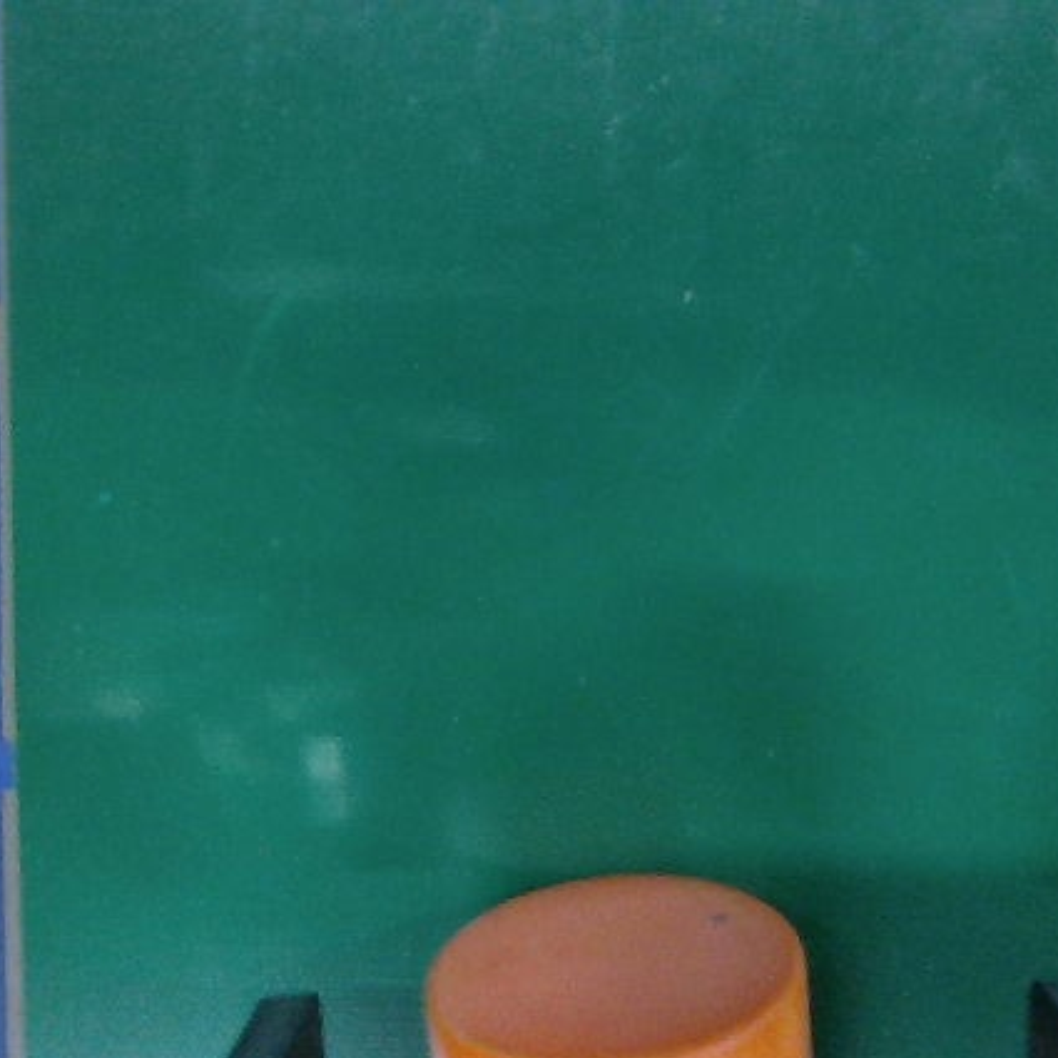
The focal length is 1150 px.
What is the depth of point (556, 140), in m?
0.137
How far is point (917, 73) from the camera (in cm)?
13.6
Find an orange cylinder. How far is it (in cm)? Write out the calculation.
Location: (618, 1019)
Endpoints: (431, 1035), (807, 1035)
Span in the image = 807 - 431 = 376 px
True span ≈ 4.5 cm
Distance = focal length · true span / span in the image = 1150 · 4.5 / 376 = 13.8 cm
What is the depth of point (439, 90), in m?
0.136
